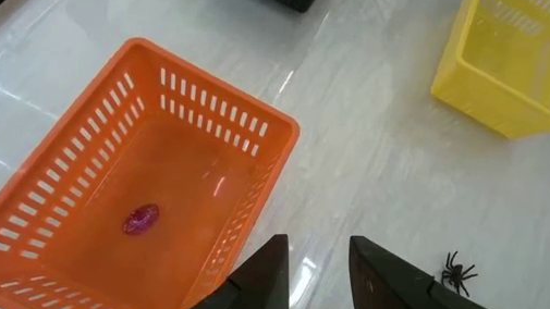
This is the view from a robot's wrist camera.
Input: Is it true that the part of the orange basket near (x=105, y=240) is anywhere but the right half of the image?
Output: yes
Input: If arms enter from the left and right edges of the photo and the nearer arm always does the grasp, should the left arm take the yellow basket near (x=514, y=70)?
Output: no
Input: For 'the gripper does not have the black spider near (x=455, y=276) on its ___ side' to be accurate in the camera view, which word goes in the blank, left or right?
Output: left
